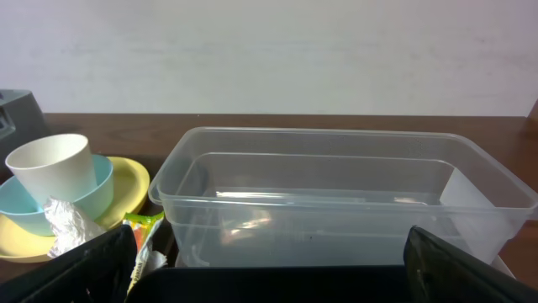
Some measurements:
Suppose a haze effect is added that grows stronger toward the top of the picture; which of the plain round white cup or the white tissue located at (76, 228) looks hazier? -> the plain round white cup
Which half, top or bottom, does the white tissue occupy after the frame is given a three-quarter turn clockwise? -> bottom
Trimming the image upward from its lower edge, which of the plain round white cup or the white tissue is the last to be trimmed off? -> the plain round white cup
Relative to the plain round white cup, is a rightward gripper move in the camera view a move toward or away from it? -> away from
